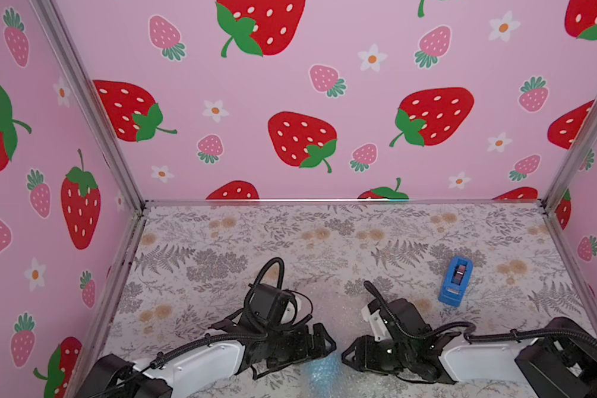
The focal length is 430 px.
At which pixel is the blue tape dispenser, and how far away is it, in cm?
(457, 280), 102.8 cm
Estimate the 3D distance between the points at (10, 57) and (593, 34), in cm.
114.4
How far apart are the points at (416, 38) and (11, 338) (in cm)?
97.9
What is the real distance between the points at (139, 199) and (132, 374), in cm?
86.0
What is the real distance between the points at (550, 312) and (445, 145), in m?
0.486
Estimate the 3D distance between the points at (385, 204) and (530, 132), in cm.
41.4
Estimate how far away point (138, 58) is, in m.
0.946
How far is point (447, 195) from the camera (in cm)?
126.0
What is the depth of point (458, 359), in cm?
66.1
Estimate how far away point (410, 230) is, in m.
1.182
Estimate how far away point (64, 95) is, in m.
0.935
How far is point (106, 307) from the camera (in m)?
1.078
